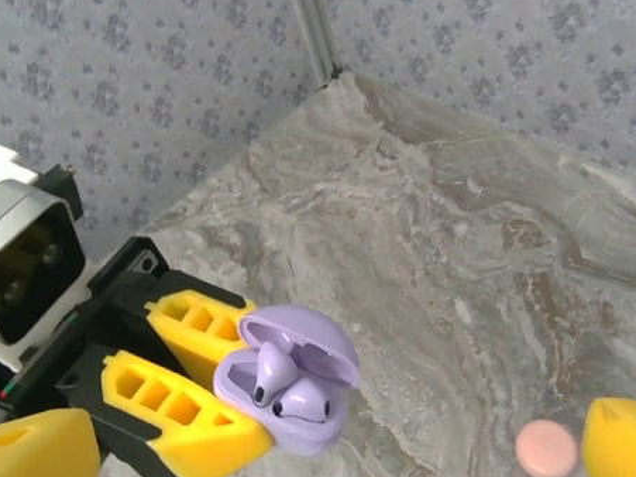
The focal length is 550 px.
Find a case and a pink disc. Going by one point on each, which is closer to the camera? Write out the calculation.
Case: pixel (310, 428), depth ≈ 18.3 cm
Pink disc: pixel (545, 448), depth ≈ 44.9 cm
Depths: 18.3 < 44.9
Closer: case
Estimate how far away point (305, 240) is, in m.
0.695
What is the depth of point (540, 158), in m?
0.691
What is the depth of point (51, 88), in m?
0.686
